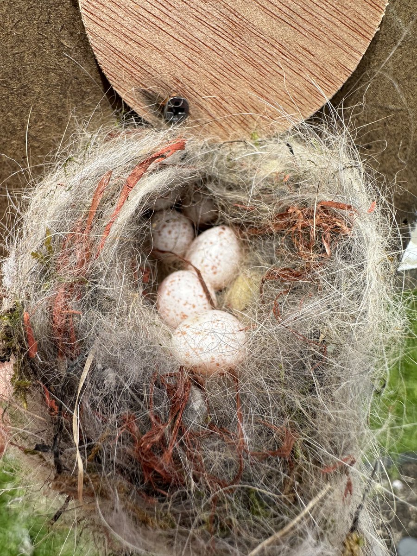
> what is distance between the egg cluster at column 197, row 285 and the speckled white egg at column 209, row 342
around 1.7 cm
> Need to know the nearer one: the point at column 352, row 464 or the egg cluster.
the point at column 352, row 464
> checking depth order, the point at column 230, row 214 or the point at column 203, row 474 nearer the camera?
the point at column 203, row 474
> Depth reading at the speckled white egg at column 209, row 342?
around 14.4 cm
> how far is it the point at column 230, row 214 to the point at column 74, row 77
around 4.6 cm
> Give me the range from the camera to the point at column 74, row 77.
around 15.1 cm
